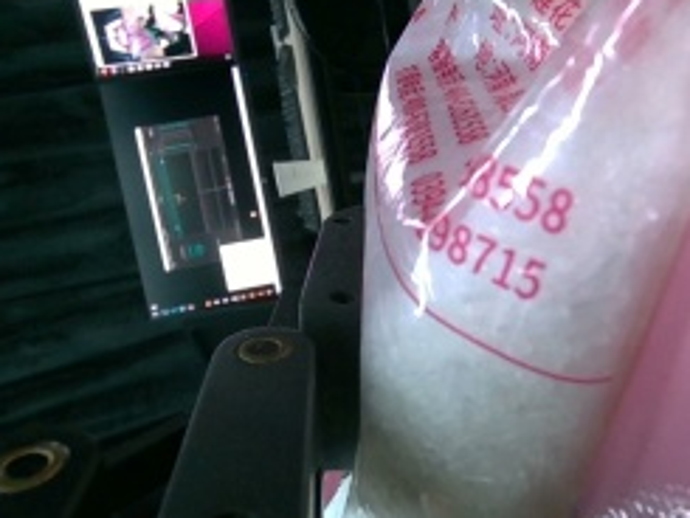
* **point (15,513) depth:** 6 cm
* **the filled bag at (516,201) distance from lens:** 6 cm
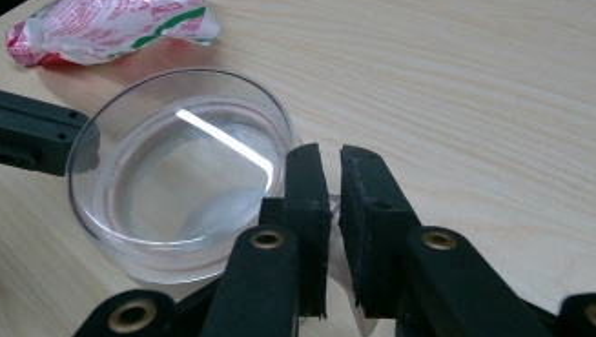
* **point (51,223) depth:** 25 cm
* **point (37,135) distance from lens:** 14 cm
